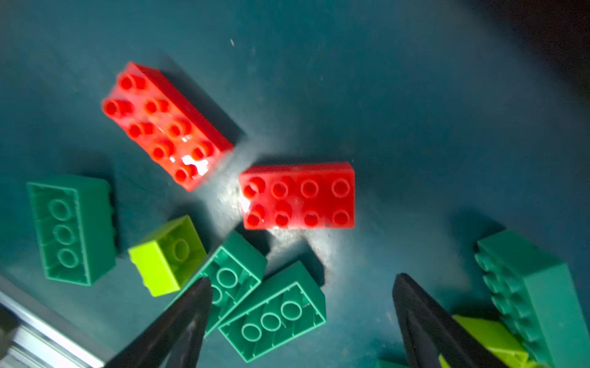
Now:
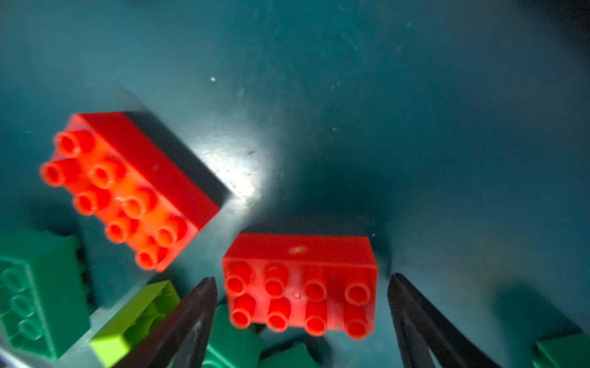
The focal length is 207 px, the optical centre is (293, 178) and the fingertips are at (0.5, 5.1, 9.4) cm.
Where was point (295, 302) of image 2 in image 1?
[295, 205]
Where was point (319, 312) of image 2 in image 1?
[313, 207]
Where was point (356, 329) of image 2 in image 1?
[341, 219]
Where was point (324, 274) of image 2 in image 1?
[316, 177]
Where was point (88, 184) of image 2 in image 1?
[139, 116]
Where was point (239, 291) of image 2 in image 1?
[253, 196]
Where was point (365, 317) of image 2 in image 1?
[346, 208]
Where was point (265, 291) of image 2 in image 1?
[273, 195]
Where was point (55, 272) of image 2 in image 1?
[95, 205]
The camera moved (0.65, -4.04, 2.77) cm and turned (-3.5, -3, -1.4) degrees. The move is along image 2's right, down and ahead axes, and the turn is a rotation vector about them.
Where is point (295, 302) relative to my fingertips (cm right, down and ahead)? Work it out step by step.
In image 1: (295, 205)
Lens distortion: small
Without the rotation = (295, 205) rotated by (3.5, 3, 1.4) degrees = (305, 192)
Disparity in y = 192 - 302 = -110 px
Pixels from centre = 192 - 178 = 14 px
Depth = (focal length * move down - pixels from centre * move ahead) / disparity = (207 * (-4.04) - 14 * 2.77) / (-110) = (-836.28 - 38.78) / (-110) = -875.06 / (-110) = 8.0 cm
Right of the camera: about 0.1 cm
Down from the camera: about 4.5 cm
Offset = (right, down, depth) - fingertips = (0.1, 4.5, 8.0) - (0.5, 5.1, 9.4) = (-0.4, -0.6, -1.4) cm
Between the fingers? maybe
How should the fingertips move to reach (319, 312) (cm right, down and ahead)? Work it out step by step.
In image 1: (313, 207)
Lens distortion: small
Without the rotation = (313, 207) rotated by (3.5, 3, 1.4) degrees = (323, 195)
Disparity in y = 195 - 312 = -117 px
Pixels from centre = 195 - 178 = 17 px
Depth = (focal length * move down - pixels from centre * move ahead) / disparity = (207 * (-4.04) - 17 * 2.77) / (-117) = (-836.28 - 47.09) / (-117) = -883.37 / (-117) = 7.6 cm
Right of the camera: about 1.0 cm
Down from the camera: about 4.6 cm
Offset = (right, down, depth) - fingertips = (1.0, 4.6, 7.6) - (0.5, 5.1, 9.4) = (0.5, -0.5, -1.8) cm
Between the fingers? maybe
